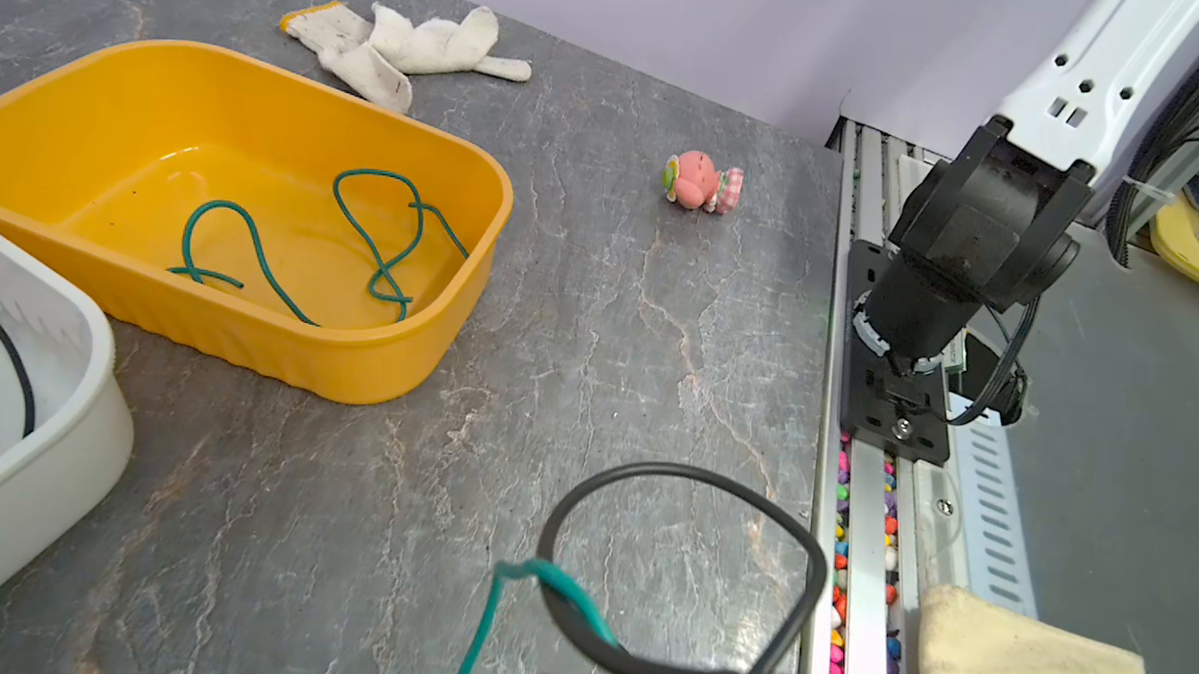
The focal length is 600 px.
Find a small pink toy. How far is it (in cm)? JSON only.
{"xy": [703, 189], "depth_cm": 46.4}
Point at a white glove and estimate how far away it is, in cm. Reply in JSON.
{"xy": [434, 47], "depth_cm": 51.8}
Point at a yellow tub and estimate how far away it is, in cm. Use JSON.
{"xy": [155, 129], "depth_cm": 36.7}
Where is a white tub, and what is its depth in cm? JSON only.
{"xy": [35, 476], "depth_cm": 21.1}
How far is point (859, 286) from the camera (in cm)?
47.0
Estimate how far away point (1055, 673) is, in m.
0.305
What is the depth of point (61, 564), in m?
0.242
